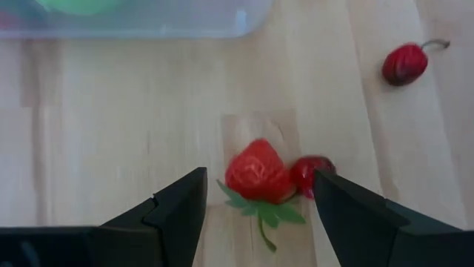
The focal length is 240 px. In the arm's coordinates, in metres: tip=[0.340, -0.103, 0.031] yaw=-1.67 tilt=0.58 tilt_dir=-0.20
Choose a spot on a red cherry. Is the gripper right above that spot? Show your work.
Red cherry: at (309, 163)
Where the gripper would land: (261, 177)
Error right in the image ≈ 0.026 m
Error up in the image ≈ 0.007 m
Image right, in the arm's axes = (cos(yaw), sin(yaw)) = (cos(-1.67), sin(-1.67)) = (-0.099, -0.995)
Image up, in the arm's axes = (-sin(yaw), cos(yaw)) = (0.995, -0.099)
Move = error right × image right + error up × image up = 0.026 × (-0.099, -0.995) + 0.007 × (0.995, -0.099) = (0.004, -0.027) m
Target = tip + move = (0.340, -0.103) + (0.004, -0.027) = (0.344, -0.130) m
Distance to move = √(0.004² + (-0.027)²) = 0.027 m
Lined up (within 0.02 m)? 0.027 ≥ 0.02, so no
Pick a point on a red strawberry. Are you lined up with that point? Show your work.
Red strawberry: at (257, 173)
Where the gripper would land: (261, 177)
Error right in the image ≈ -0.002 m
Error up in the image ≈ 0.001 m
Image right, in the arm's axes = (cos(yaw), sin(yaw)) = (cos(-1.67), sin(-1.67)) = (-0.099, -0.995)
Image up, in the arm's axes = (-sin(yaw), cos(yaw)) = (0.995, -0.099)
Move = error right × image right + error up × image up = -0.002 × (-0.099, -0.995) + 0.001 × (0.995, -0.099) = (0.001, 0.002) m
Target = tip + move = (0.340, -0.103) + (0.001, 0.002) = (0.341, -0.101) m
Distance to move = √(0.001² + 0.002²) = 0.002 m
Lined up (within 0.02 m)? 0.002 < 0.02, so yes
